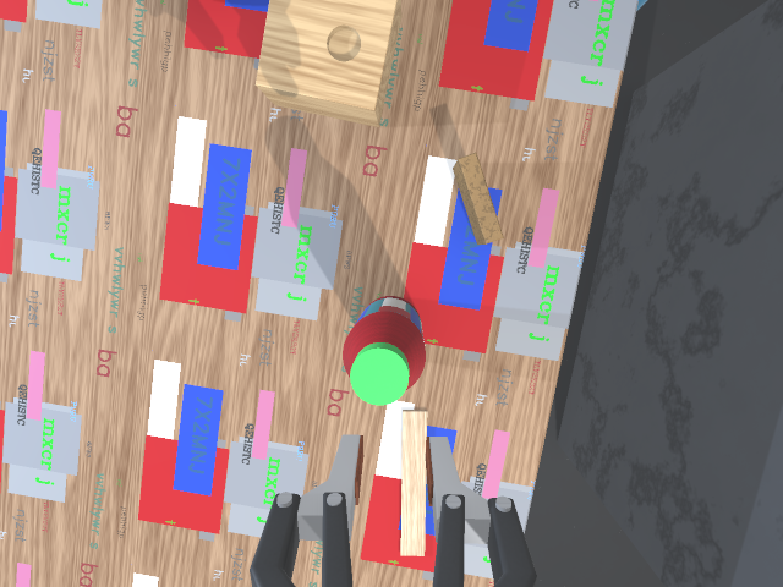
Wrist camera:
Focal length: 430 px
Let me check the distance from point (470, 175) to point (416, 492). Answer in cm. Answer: 26.3
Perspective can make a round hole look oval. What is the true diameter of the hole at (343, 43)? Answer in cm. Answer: 2.3
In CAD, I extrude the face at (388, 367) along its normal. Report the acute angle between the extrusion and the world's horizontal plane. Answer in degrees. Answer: 90
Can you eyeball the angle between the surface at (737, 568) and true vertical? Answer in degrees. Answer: 0
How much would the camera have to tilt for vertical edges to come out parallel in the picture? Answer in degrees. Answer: 83
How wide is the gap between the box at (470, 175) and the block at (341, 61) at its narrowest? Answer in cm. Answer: 6.6
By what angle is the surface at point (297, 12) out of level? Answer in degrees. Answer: 0
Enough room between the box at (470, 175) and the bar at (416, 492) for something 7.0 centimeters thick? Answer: yes
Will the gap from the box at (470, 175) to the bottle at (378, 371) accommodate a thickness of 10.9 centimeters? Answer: no
